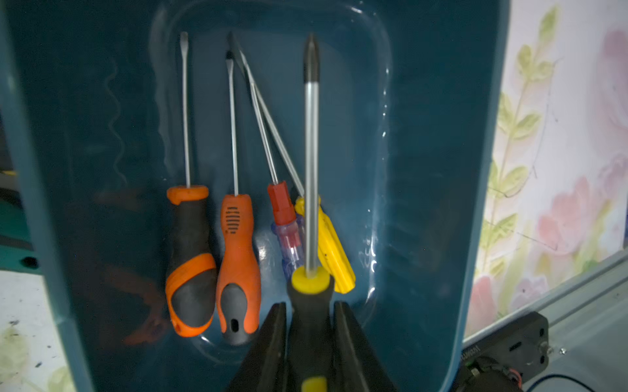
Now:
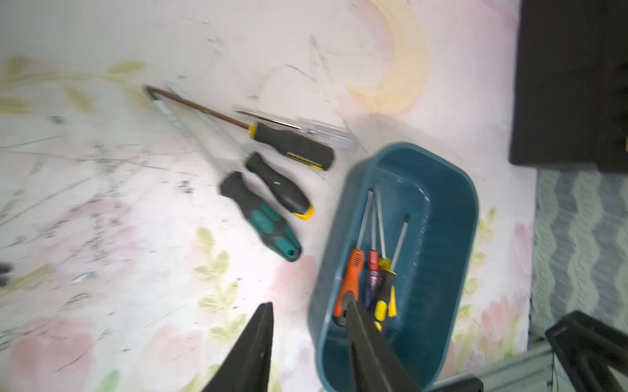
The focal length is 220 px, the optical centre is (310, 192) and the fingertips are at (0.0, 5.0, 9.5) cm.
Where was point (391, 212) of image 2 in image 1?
[289, 82]
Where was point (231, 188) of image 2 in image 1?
out of view
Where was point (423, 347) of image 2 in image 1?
[417, 335]
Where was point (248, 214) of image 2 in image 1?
out of view
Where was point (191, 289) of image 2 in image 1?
out of view
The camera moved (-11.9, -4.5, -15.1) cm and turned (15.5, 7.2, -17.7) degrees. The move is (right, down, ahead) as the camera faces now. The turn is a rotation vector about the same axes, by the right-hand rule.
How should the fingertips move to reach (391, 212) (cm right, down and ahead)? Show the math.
Same point in image 1: (289, 82)
Lens distortion: small
Without the rotation = (289, 82) rotated by (-15.5, -7.2, 17.7) degrees = (287, 142)
Shift in x = 287 - 391 = -104 px
Pixels from centre = 287 - 310 = -23 px
Depth = (focal length × move right - pixels from centre × move ahead) / shift = (220 × (-11.9) - (-23) × (-15.1)) / (-104) = (-2618 - 347.3) / (-104) = -2965.3 / (-104) = 28.5 cm
Right of the camera = (x - centre x) × depth / focal length = (391 - 310) × 28.5 / 220 = 10.5 cm
Down from the camera = (y - centre y) × depth / focal length = (212 - 192) × 28.5 / 220 = 2.6 cm
From the fingertips = (right, down, depth) - fingertips = (10.5, 2.6, 28.5) - (0.0, 5.0, 9.5) = (10.5, -2.4, 19.0) cm
Would closing now pinch that exact spot? no
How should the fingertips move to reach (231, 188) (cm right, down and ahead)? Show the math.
Same point in image 1: out of view, so can't triangulate
Estimated depth ≈ 21.1 cm
Right of the camera = (x - centre x) × depth / focal length = (231 - 310) × 21.1 / 220 = -7.6 cm
Down from the camera = (y - centre y) × depth / focal length = (188 - 192) × 21.1 / 220 = -0.4 cm
From the fingertips = (right, down, depth) - fingertips = (-7.6, -0.4, 21.1) - (0.0, 5.0, 9.5) = (-7.6, -5.4, 11.6) cm
Would closing now pinch that exact spot? no
